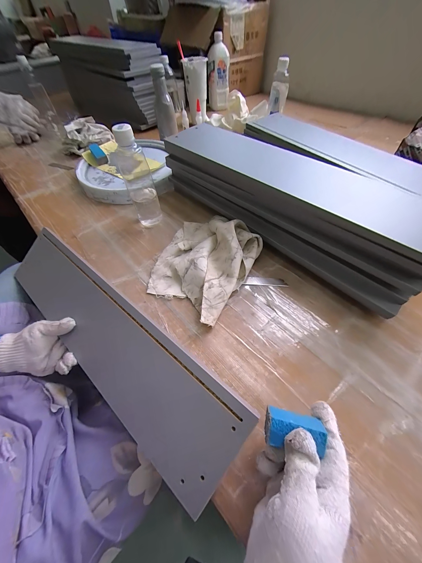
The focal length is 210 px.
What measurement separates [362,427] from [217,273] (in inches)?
11.38

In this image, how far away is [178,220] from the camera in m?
0.491

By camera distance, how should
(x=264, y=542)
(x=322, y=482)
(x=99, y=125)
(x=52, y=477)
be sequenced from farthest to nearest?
1. (x=99, y=125)
2. (x=52, y=477)
3. (x=322, y=482)
4. (x=264, y=542)

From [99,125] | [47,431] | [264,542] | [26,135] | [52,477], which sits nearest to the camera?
[264,542]

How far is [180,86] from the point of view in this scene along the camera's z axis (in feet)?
2.817

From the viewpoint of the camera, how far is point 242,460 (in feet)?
0.800

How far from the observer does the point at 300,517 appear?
0.151 meters

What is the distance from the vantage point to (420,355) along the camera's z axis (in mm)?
307

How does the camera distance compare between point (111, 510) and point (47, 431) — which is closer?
point (111, 510)

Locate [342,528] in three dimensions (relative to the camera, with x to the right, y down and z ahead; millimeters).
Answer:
(99, 187, 157)

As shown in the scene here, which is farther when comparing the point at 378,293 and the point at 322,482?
the point at 378,293

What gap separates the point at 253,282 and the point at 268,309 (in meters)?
0.058

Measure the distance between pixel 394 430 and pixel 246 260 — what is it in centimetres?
30.0

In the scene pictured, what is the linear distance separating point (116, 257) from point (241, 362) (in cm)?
33.1

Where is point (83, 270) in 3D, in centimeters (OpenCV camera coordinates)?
(-23.6, -2.0, 38.3)

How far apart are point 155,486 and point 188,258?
37.9cm

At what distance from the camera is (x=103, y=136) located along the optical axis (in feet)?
2.284

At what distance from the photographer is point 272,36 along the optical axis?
2.967 ft

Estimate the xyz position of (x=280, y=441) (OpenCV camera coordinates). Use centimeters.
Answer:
(6.7, 15.3, 19.8)

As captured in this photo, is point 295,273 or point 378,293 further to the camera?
point 295,273

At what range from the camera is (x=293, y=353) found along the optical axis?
0.311 meters

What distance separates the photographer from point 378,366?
0.986 feet

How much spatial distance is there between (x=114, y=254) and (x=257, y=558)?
46.4 centimetres
